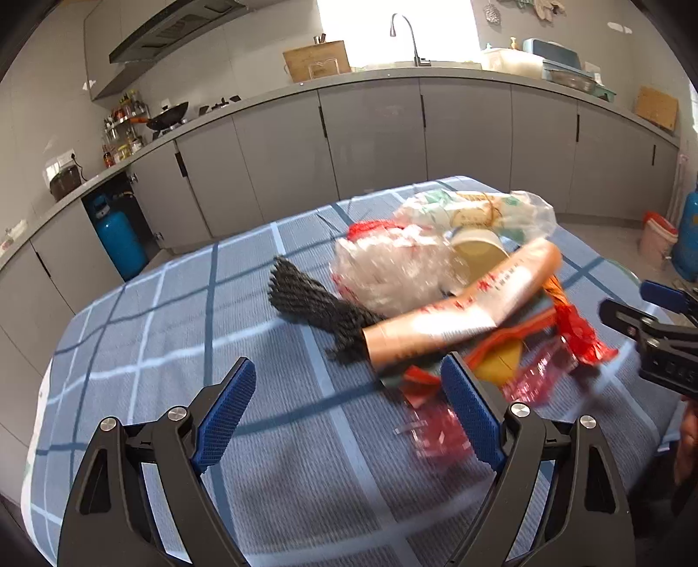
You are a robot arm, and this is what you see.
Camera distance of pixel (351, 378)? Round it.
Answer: around 8in
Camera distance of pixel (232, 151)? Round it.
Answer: around 44in
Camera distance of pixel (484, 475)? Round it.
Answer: around 5in
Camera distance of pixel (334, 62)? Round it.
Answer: around 44in
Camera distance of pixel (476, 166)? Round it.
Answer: around 41in
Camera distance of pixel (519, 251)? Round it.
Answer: around 7in
